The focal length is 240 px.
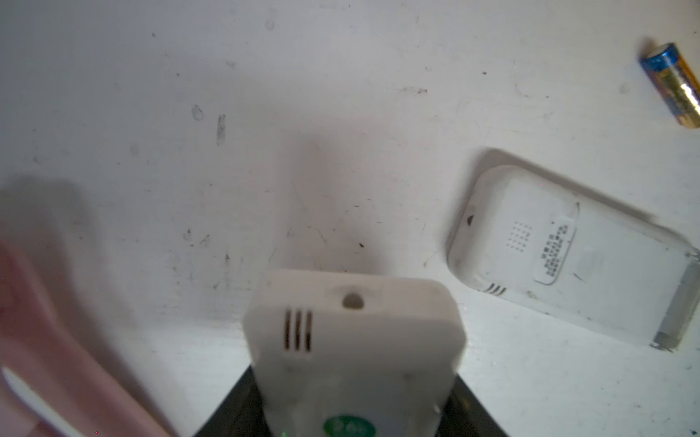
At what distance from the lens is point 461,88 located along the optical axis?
110 millimetres

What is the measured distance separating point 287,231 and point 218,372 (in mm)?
71

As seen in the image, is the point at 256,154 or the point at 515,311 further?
the point at 515,311

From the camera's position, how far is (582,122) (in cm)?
11.7

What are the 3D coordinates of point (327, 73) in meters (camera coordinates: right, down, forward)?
(-0.009, -0.055, 0.104)

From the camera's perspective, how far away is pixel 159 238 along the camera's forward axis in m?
0.105

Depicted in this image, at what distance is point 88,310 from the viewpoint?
0.105 metres

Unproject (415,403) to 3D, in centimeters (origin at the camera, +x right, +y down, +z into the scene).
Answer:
(1.7, 4.5, 6.2)

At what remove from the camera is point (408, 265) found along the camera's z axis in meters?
0.118

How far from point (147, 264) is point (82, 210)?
32mm

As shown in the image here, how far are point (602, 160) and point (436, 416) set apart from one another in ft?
0.453

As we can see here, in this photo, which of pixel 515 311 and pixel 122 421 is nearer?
pixel 122 421

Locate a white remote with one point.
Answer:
(356,337)

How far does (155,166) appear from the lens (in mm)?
102

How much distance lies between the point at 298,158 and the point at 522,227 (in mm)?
100

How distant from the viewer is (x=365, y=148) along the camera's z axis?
4.29 inches

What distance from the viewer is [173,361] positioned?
0.112m
